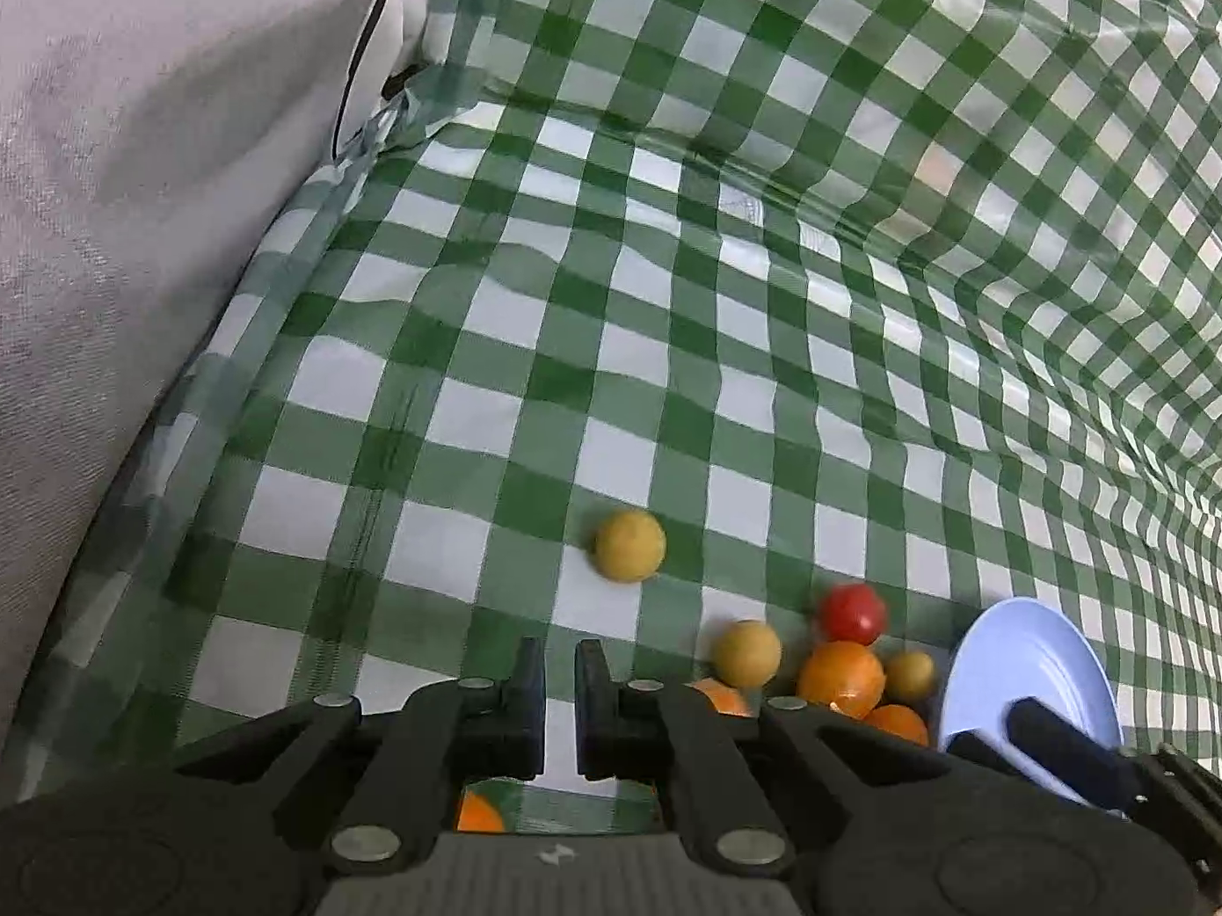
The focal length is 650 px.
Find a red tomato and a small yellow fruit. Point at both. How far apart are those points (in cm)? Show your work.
Red tomato: pixel (850, 613), depth ≈ 26.3 cm
Small yellow fruit: pixel (630, 545), depth ≈ 23.9 cm
Gap across the image ≈ 10.6 cm
Depth gap = 26.3 - 23.9 = 2.4 cm
Total distance = √(gap across the image² + depth gap²) = √(10.6² + 2.4²) = 10.9 cm
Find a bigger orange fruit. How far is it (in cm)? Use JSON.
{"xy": [840, 676], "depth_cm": 23.7}
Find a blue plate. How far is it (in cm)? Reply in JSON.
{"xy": [1021, 648], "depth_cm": 29.8}
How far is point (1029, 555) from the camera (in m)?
0.348
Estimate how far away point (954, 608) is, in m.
0.308
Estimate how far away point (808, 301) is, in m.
0.376
